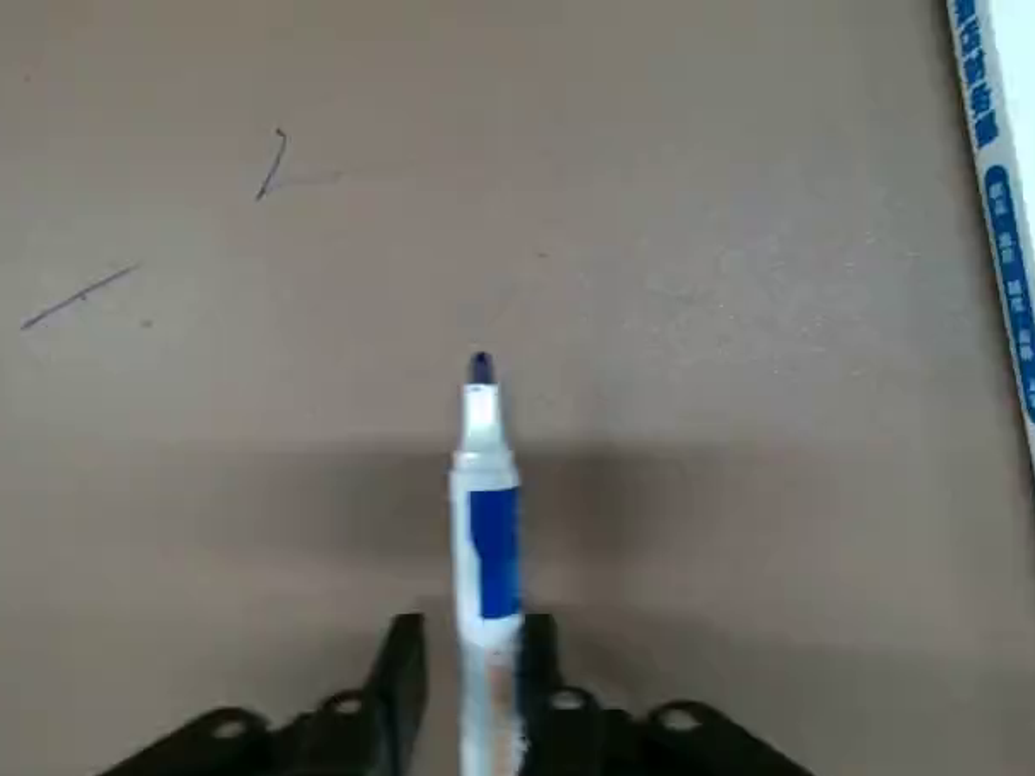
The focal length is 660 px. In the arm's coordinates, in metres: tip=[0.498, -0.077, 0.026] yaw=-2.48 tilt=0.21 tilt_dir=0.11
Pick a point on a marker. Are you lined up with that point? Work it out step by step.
Marker: pixel (485, 514)
Going straight down, the gripper lands at: (477, 643)
Error right in the image ≈ 0.003 m
Error up in the image ≈ 0.031 m
Image right, in the arm's axes = (cos(yaw), sin(yaw)) = (cos(-2.48), sin(-2.48)) = (-0.789, -0.614)
Image up, in the arm's axes = (-sin(yaw), cos(yaw)) = (0.614, -0.789)
Move = error right · image right + error up · image up = 0.003 · (-0.789, -0.614) + 0.031 · (0.614, -0.789) = (0.017, -0.026) m
Target = tip + move = (0.498, -0.077) + (0.017, -0.026) = (0.515, -0.103) m
Length of the move = √(0.017² + (-0.026)²) = 0.031 m
Lined up (within 0.02 m)? 0.031 ≥ 0.02, so no
